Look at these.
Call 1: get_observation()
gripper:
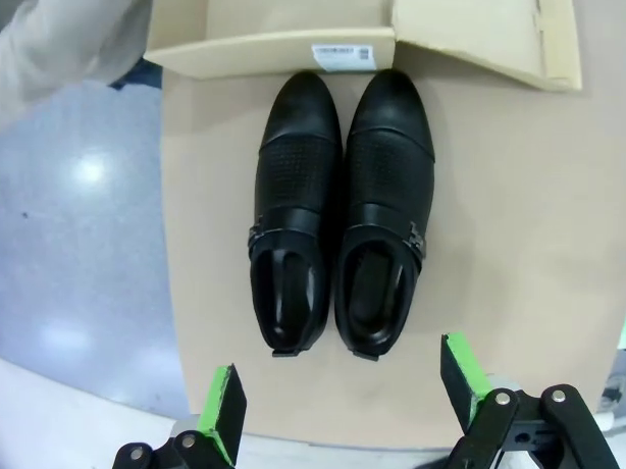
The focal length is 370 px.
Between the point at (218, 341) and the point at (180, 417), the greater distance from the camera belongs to the point at (180, 417).
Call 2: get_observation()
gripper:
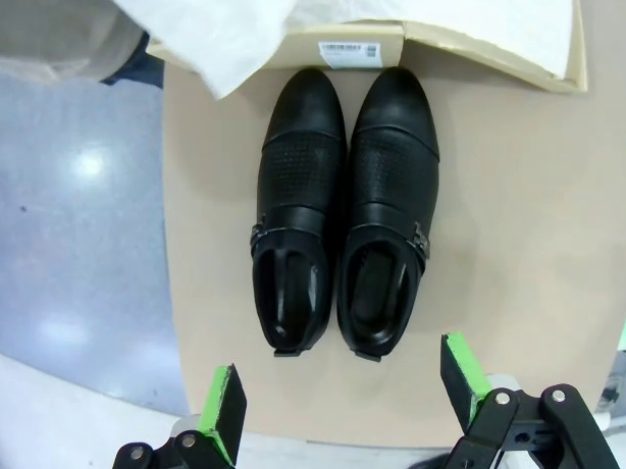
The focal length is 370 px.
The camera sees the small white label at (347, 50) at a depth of 28.3 cm.
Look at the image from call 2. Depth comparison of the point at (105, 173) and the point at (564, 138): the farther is the point at (105, 173).
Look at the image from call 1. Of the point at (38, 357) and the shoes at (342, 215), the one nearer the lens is the shoes at (342, 215).
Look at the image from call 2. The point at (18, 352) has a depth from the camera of 191.5 cm.
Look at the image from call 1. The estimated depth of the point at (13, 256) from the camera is 170.2 cm.
